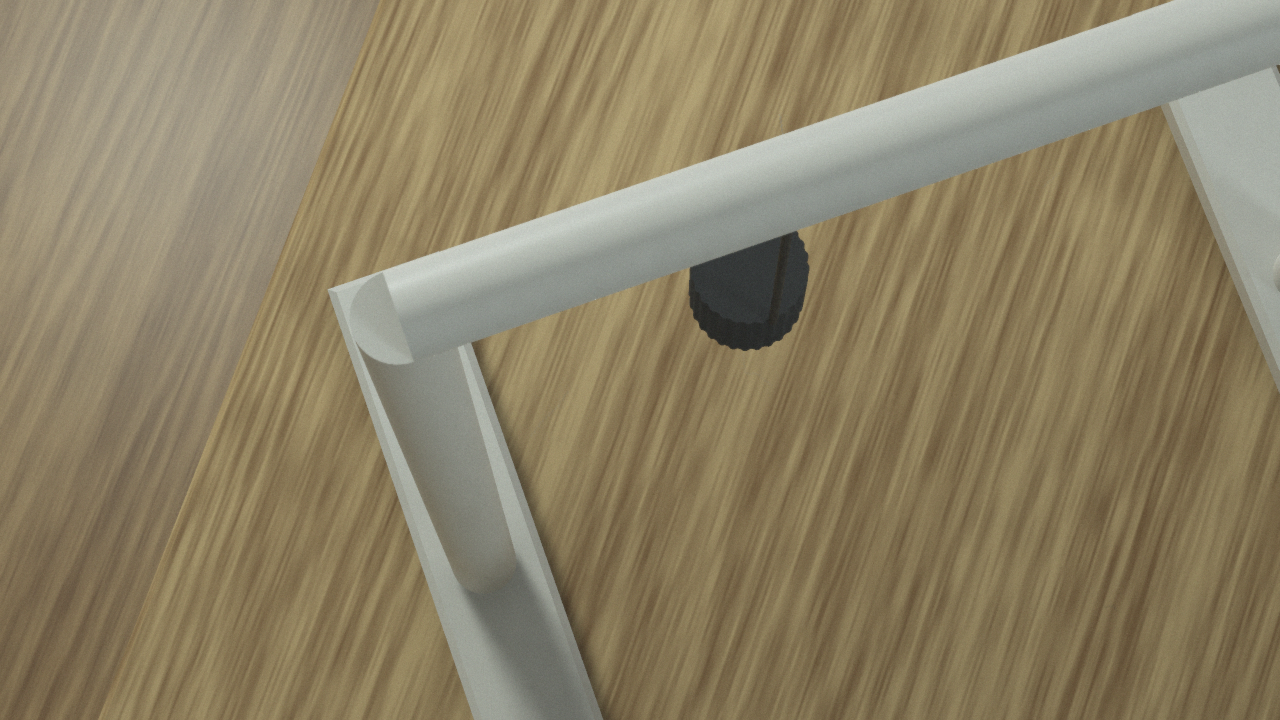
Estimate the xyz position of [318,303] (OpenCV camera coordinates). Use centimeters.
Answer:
(-8.3, -1.5, 76.1)

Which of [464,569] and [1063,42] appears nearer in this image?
[1063,42]

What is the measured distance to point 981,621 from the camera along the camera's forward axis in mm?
741

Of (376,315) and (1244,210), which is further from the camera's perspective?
(1244,210)

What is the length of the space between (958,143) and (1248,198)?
0.937 ft

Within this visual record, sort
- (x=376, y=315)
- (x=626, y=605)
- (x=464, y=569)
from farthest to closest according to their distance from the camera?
(x=626, y=605) → (x=464, y=569) → (x=376, y=315)

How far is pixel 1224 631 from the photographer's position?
29.15 inches

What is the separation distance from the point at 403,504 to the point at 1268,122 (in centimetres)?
24.2

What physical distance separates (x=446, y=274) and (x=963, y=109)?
89mm

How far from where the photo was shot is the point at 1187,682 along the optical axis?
738 mm

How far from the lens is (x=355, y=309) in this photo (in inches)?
19.20

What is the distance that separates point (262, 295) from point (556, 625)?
0.962 metres

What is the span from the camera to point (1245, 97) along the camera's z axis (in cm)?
76.0

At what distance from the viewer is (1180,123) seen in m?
0.760

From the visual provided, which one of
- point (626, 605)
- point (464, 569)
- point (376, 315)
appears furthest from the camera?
point (626, 605)

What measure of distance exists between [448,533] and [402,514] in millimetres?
101

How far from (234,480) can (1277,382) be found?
0.267 m

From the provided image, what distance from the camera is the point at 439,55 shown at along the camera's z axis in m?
0.776

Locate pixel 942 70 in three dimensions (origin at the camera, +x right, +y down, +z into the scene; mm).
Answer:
(79, -76, 774)

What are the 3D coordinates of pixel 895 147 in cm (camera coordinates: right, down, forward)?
(4.2, -3.5, 48.6)

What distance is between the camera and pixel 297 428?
2.471 ft

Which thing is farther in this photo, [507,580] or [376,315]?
[507,580]

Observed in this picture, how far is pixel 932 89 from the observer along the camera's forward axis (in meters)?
0.490
